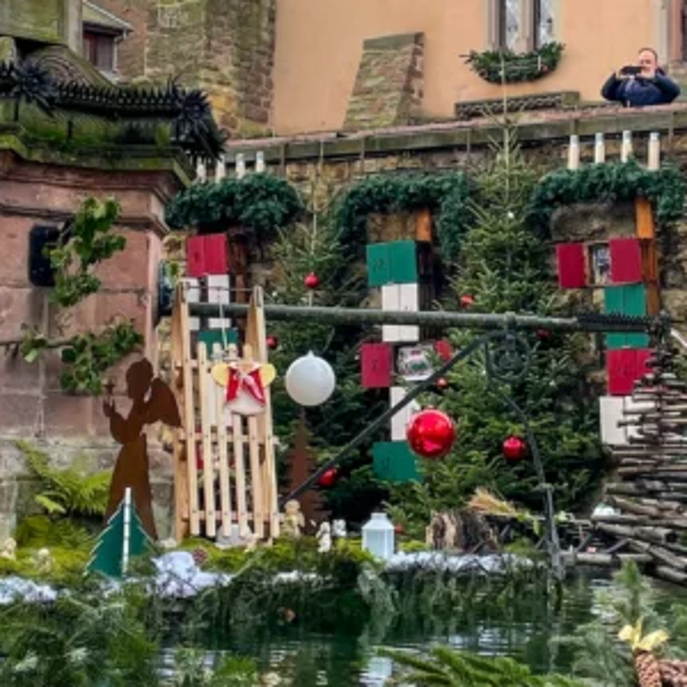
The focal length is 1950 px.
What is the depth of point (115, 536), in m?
6.027
